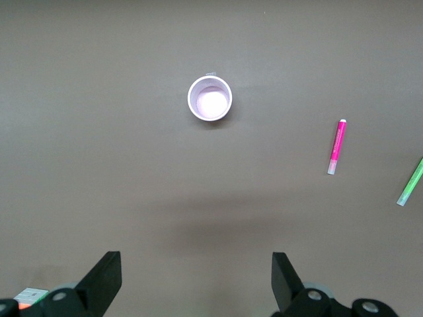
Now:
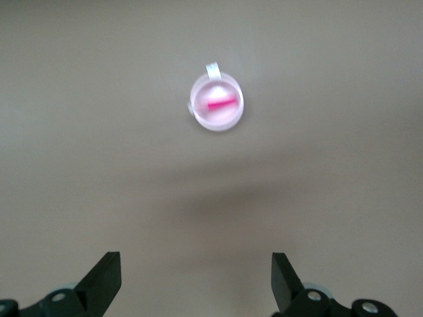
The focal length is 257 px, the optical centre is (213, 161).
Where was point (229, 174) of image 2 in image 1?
[218, 166]
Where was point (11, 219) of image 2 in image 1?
[18, 191]
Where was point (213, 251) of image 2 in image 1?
[198, 238]
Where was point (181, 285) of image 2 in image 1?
[165, 268]
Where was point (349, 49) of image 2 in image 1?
[329, 65]
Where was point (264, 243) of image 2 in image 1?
[244, 233]
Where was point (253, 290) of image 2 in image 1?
[232, 279]
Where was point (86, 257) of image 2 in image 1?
[81, 233]
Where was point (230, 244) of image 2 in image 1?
[214, 232]
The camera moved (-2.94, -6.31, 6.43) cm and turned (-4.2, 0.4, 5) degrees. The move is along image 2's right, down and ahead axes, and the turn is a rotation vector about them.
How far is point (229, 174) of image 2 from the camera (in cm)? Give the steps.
Same point in image 1: (218, 166)
Lens distortion: small
Corrected for the turn = (218, 166) rotated by (4.2, -0.4, -5) degrees = (216, 147)
Parallax in y = 147 - 174 = -27 px
Pixels from centre = 147 - 161 = -14 px
Depth = (focal length × move down - pixels from centre × move ahead) / parallax = (257 × (-6.31) - (-14) × 6.43) / (-27) = (-1621.67 - (-90.02)) / (-27) = -1531.65 / (-27) = 56.7 cm
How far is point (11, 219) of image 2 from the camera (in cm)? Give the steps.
Same point in image 1: (18, 191)
Lens distortion: small
Corrected for the turn = (18, 191) rotated by (4.2, -0.4, -5) degrees = (19, 189)
Parallax in y = 189 - 219 = -30 px
Pixels from centre = 189 - 161 = 28 px
Depth = (focal length × move down - pixels from centre × move ahead) / parallax = (257 × (-6.31) - 28 × 6.43) / (-30) = (-1621.67 - 180.04) / (-30) = -1801.71 / (-30) = 60.1 cm
